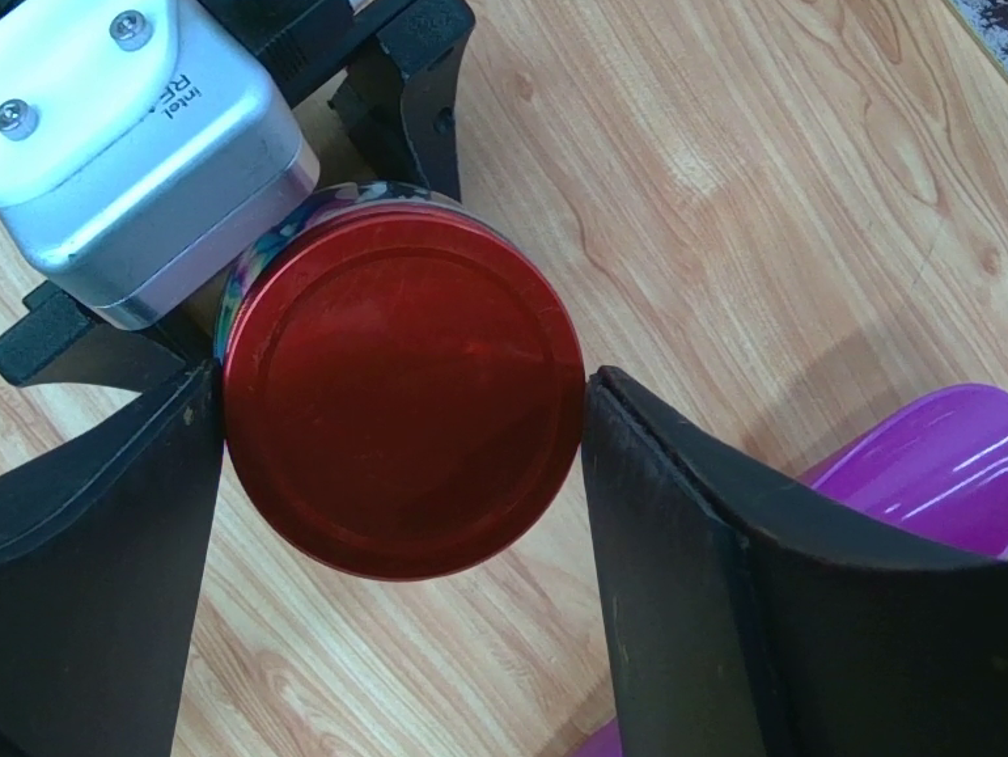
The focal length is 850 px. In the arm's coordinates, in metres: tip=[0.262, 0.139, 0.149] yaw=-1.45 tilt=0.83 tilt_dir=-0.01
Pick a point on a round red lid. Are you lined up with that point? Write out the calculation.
Round red lid: pixel (407, 392)
Spot straight below the gripper: (392, 386)
Gap right in the picture ≈ 0.001 m
Gap up in the picture ≈ 0.000 m
Picture right, in the arm's axes = (cos(yaw), sin(yaw)) = (cos(-1.45), sin(-1.45)) = (0.121, -0.993)
Picture up, in the arm's axes = (-sin(yaw), cos(yaw)) = (0.993, 0.121)
Move = gap right · picture right + gap up · picture up = 0.001 · (0.121, -0.993) + 0.000 · (0.993, 0.121) = (0.000, -0.001) m
Target = tip + move = (0.262, 0.139) + (0.000, -0.001) = (0.262, 0.138) m
Distance to move = √(0.000² + (-0.001)²) = 0.001 m
Lined up (within 0.02 m)? 0.001 < 0.02, so yes
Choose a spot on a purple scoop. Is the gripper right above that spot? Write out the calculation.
Purple scoop: pixel (926, 459)
Spot straight below the gripper: (392, 386)
Gap right in the picture ≈ 0.175 m
Gap up in the picture ≈ -0.043 m
Picture right, in the arm's axes = (cos(yaw), sin(yaw)) = (cos(-1.45), sin(-1.45)) = (0.121, -0.993)
Picture up, in the arm's axes = (-sin(yaw), cos(yaw)) = (0.993, 0.121)
Move = gap right · picture right + gap up · picture up = 0.175 · (0.121, -0.993) + (-0.043) · (0.993, 0.121) = (-0.022, -0.179) m
Target = tip + move = (0.262, 0.139) + (-0.022, -0.179) = (0.240, -0.040) m
Distance to move = √((-0.022)² + (-0.179)²) = 0.180 m
Lined up (within 0.02 m)? 0.180 ≥ 0.02, so no
